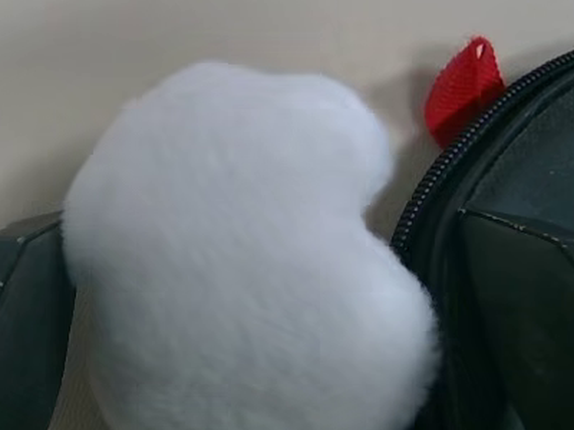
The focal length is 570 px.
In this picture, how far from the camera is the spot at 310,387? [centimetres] about 7.5 cm
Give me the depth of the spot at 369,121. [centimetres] about 9.5 cm
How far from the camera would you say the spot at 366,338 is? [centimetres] about 7.6 cm
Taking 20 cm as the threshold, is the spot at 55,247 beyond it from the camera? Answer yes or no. no
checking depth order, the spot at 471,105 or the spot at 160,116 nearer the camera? the spot at 160,116
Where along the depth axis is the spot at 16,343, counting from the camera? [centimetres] about 6.6 cm
